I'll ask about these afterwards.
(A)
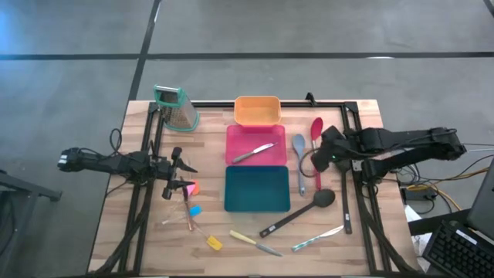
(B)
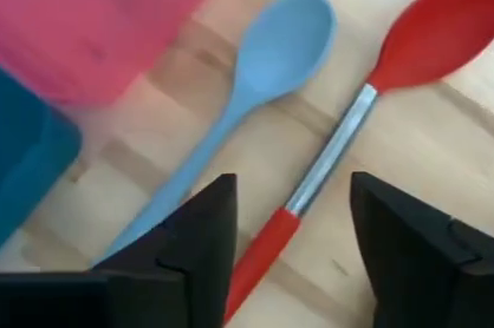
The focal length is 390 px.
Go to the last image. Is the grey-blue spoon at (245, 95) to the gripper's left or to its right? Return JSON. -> {"answer": "left"}
